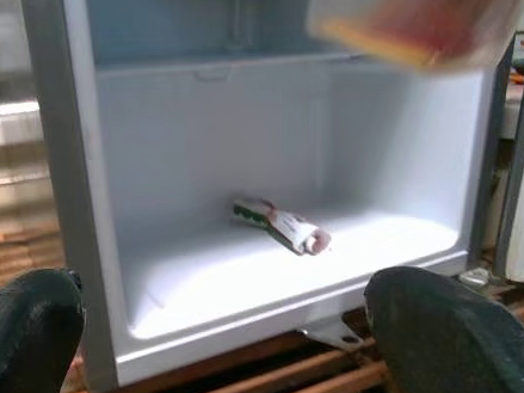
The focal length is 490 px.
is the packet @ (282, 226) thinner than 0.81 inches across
no
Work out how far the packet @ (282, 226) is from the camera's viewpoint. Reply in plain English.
It's about 20 inches away.
